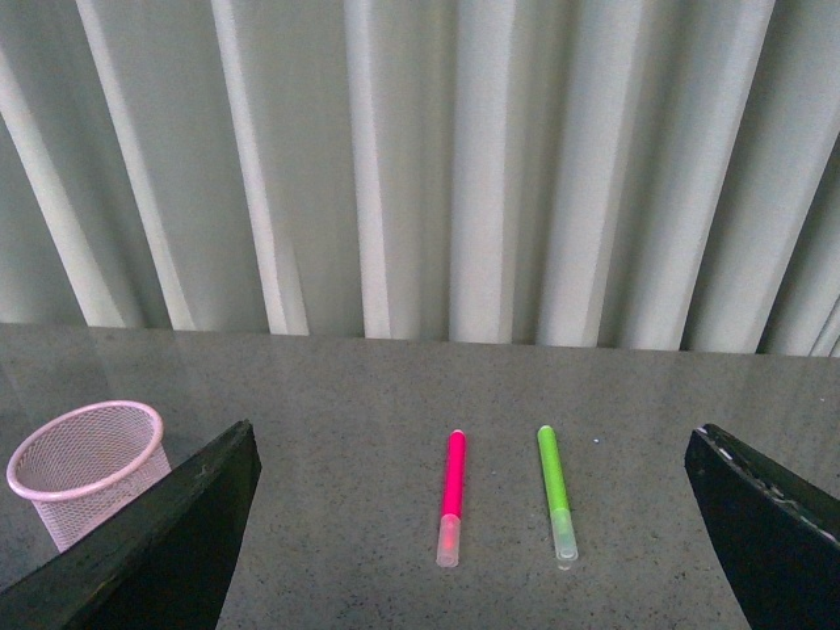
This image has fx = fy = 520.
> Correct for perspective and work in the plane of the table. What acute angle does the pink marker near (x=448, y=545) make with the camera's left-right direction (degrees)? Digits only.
83
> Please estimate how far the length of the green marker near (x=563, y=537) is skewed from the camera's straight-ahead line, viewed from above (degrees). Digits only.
5
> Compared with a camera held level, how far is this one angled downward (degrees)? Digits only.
28
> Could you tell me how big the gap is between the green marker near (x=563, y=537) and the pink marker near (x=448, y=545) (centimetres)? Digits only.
6.5
